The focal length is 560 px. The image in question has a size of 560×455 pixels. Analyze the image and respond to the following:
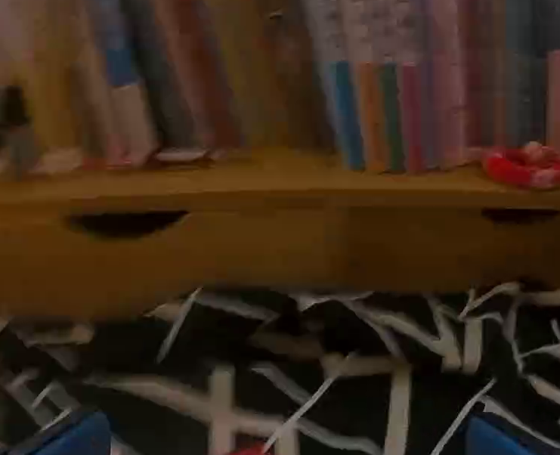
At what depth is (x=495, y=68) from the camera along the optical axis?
0.327 m

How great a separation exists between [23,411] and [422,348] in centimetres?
18.9

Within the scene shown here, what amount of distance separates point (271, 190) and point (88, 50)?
0.155 meters

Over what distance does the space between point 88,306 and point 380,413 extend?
18.2 centimetres

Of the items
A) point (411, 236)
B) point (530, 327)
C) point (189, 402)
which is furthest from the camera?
point (411, 236)

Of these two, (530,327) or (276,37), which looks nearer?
(530,327)

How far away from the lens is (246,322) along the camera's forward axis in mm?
277

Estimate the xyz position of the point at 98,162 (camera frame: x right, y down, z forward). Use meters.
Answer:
(-0.109, -0.040, 0.326)

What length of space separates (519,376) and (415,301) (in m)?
0.071

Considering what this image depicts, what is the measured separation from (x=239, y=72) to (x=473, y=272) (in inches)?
7.43

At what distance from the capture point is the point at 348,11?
0.307 metres

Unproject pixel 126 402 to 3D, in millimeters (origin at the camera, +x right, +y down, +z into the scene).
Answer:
(-67, 75, 230)

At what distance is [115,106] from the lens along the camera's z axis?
33.5 cm

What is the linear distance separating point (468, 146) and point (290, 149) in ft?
0.363

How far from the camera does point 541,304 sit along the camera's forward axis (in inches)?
11.82

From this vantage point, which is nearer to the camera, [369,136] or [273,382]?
[273,382]

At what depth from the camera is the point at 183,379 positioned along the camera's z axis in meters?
0.242

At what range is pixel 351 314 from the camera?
28.2 centimetres

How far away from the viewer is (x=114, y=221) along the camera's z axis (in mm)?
313

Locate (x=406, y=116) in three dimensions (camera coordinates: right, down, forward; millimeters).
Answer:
(74, -66, 321)

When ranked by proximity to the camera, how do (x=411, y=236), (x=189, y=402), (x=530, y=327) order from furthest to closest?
(x=411, y=236) → (x=530, y=327) → (x=189, y=402)

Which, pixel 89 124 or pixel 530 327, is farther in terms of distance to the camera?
pixel 89 124

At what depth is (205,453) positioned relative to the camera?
0.204 m
